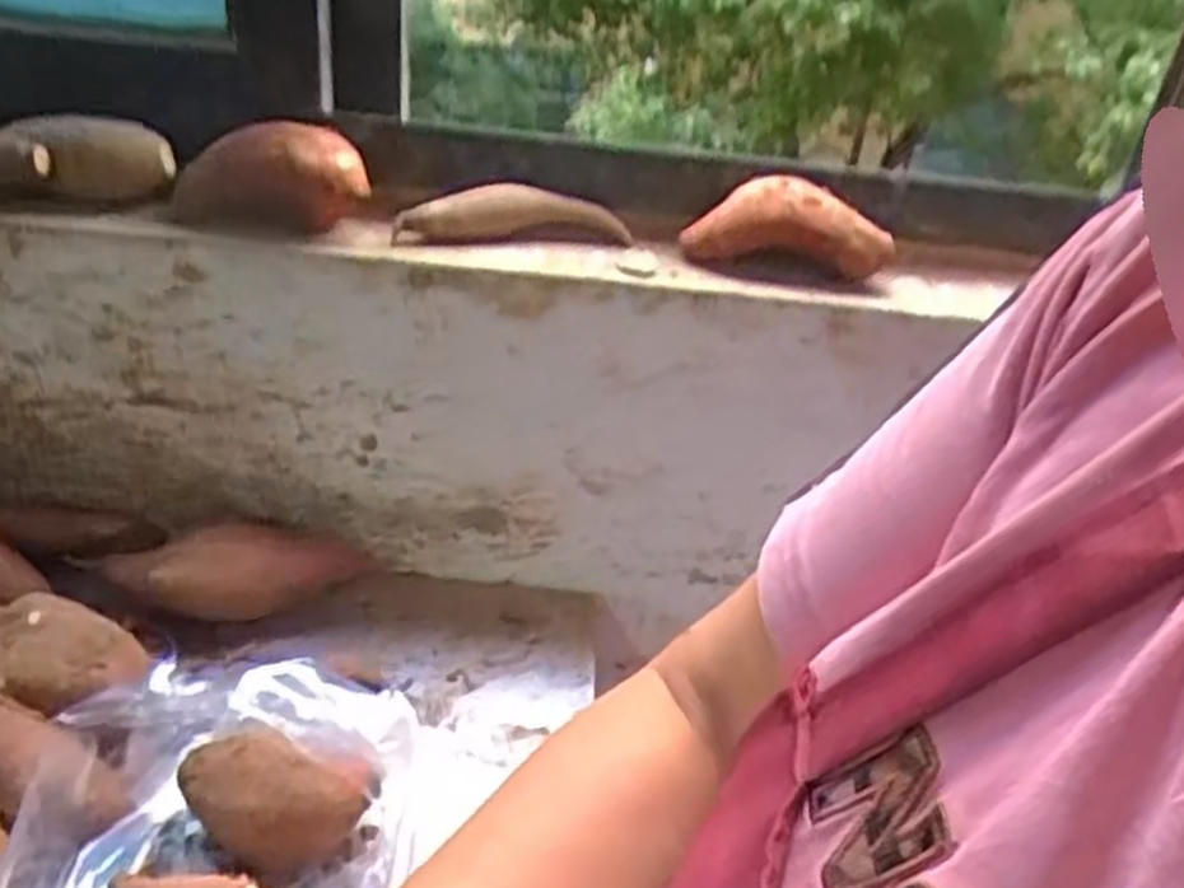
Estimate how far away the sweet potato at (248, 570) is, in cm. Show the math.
Opposite edges: (94, 567), (368, 567)
Actual size ≈ 17.8 cm
Size in the image = 368 - 94 = 274 px
Focal length ≈ 1020 px
Distance = focal length * actual size / size in the image = 1020 * 17.8 / 274 = 66.3 cm
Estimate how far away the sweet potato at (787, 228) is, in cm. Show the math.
Opposite edges: (681, 231), (894, 256)
Actual size ≈ 13.3 cm
Size in the image = sqrt((894 - 681)^2 + (256 - 231)^2) = 214 px
Distance = focal length * actual size / size in the image = 1020 * 13.3 / 214 = 63.4 cm
